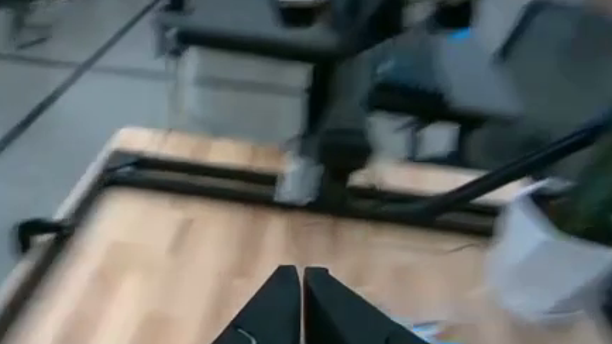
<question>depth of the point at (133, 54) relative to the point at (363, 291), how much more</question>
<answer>2483 mm</answer>
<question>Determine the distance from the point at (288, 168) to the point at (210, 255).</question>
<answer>225 mm</answer>
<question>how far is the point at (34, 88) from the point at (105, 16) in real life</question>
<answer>1254 mm</answer>
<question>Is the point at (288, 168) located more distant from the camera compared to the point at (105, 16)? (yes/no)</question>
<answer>no</answer>
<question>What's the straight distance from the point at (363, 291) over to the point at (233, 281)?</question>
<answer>173 mm</answer>
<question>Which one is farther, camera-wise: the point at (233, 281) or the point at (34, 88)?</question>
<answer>the point at (34, 88)</answer>
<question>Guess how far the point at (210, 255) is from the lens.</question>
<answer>619 mm</answer>
